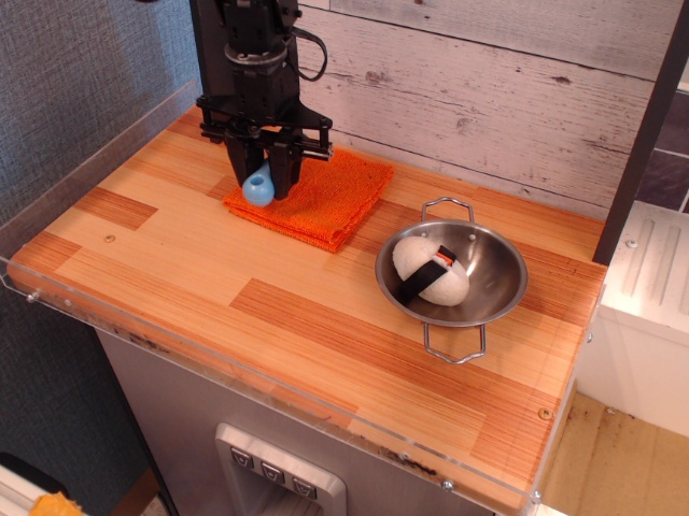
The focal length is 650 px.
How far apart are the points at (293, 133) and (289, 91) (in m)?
0.031
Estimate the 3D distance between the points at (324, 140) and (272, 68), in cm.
6.0
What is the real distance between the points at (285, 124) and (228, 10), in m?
0.081
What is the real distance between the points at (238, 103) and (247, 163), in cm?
5.1
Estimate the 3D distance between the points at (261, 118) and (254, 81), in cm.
2.7
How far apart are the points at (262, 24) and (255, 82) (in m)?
0.040
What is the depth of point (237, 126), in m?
0.469
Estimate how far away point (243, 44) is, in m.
0.418
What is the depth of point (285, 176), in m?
0.471
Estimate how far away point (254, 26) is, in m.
0.408
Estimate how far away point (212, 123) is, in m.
0.481
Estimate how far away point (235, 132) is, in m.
0.465
